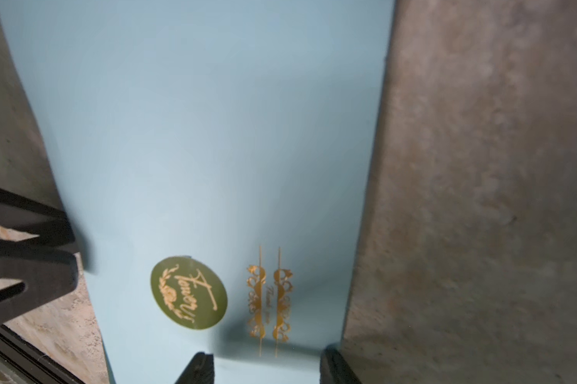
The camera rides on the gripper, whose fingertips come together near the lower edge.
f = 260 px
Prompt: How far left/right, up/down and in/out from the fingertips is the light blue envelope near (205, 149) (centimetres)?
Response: 1.8 cm left; 7.0 cm up; 1.6 cm forward.

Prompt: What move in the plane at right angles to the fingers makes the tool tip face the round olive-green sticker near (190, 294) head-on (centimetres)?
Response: 3.0 cm left; 1.4 cm up.

